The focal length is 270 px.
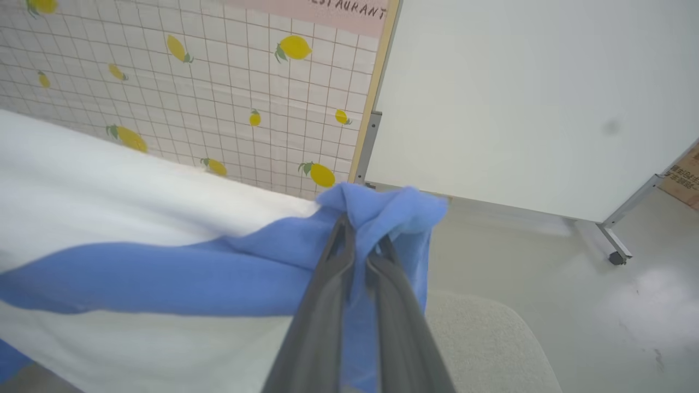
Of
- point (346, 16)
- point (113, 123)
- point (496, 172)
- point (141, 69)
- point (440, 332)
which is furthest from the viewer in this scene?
point (496, 172)

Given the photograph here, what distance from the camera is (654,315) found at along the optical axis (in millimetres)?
893

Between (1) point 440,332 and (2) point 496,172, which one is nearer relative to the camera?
(1) point 440,332

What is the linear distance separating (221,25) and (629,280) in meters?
1.573

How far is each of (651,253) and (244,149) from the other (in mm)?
1704

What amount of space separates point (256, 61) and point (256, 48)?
1.14 inches

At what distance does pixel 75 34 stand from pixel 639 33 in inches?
56.13

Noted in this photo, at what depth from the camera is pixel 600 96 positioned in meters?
0.789

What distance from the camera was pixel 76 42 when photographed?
0.613 meters

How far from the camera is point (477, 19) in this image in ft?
2.232

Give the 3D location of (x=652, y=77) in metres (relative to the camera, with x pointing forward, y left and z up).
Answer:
(0.742, -0.878, 0.345)

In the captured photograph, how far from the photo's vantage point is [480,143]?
3.016 ft

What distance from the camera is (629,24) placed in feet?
2.179

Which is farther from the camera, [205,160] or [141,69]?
[205,160]

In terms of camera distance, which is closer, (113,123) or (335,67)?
(335,67)

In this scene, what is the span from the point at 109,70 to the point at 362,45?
0.640 m

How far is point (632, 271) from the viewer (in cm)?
103.5

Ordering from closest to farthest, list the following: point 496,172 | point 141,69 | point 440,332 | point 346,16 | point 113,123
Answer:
point 440,332 → point 346,16 → point 141,69 → point 113,123 → point 496,172

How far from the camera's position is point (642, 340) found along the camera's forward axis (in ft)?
2.633

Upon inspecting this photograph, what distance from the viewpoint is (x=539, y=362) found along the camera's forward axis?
39.8cm

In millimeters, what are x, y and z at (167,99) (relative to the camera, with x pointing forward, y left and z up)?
(705, 485, 256)

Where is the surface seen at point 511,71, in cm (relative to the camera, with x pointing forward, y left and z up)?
(76.0, -45.8, 35.4)

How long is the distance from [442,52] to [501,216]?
756 millimetres
